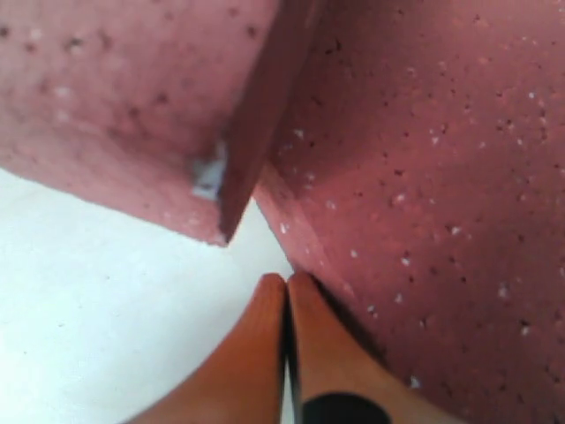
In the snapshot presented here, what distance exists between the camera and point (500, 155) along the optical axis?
10.3cm

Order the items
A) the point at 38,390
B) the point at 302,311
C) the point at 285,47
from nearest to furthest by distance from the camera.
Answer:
the point at 285,47 < the point at 302,311 < the point at 38,390

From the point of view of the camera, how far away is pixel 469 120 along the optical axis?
0.342 feet

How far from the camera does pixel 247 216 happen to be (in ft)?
0.486

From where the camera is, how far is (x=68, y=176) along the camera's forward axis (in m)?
0.076

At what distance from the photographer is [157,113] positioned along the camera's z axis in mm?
49

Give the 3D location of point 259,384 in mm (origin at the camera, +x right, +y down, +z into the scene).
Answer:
(-3, 30, 68)

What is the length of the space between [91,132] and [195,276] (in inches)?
3.82

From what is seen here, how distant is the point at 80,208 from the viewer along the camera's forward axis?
0.476 feet

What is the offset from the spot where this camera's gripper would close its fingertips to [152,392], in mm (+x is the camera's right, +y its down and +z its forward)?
(-40, 28, 11)

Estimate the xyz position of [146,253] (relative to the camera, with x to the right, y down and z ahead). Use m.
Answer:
(-0.044, 0.020, 0.142)

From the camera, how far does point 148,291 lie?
13.9 centimetres

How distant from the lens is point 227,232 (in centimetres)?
8.1

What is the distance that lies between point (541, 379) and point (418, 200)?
45mm

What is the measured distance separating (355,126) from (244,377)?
0.194ft

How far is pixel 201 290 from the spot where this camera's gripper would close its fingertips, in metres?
0.034

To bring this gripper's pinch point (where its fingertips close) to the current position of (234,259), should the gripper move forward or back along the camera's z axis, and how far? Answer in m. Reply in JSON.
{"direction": "forward", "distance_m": 0.024}

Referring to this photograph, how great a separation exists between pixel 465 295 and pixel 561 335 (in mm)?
22

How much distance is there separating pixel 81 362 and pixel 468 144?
12.4 centimetres

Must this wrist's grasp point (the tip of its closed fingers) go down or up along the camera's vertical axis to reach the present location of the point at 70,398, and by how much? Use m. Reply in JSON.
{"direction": "down", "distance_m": 0.029}

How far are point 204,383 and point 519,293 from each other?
0.070 m

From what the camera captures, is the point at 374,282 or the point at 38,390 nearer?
the point at 374,282

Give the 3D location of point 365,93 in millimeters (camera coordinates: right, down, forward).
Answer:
(20, -23, 103)

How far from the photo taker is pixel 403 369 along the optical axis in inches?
3.61

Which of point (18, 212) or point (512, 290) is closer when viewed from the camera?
point (512, 290)

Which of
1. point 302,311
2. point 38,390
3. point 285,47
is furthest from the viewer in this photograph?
point 38,390

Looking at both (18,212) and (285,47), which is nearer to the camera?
(285,47)
